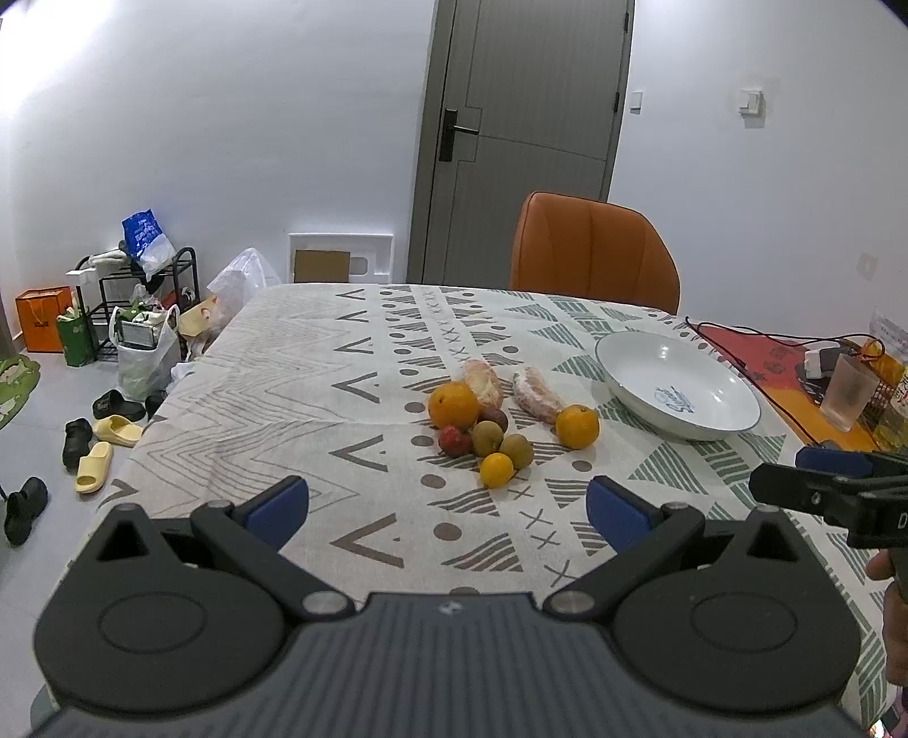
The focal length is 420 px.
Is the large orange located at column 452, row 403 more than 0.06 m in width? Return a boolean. False
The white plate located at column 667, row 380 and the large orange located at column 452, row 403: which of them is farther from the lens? The white plate is the more distant one.
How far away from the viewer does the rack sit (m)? I'd estimate 1.583 m.
